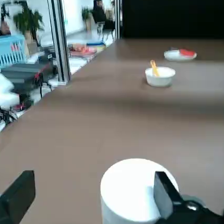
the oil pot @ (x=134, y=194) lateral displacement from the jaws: Right 29 millimeters
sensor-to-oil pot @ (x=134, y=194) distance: 148 millimeters
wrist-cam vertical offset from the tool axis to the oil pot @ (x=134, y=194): Down 11 millimeters
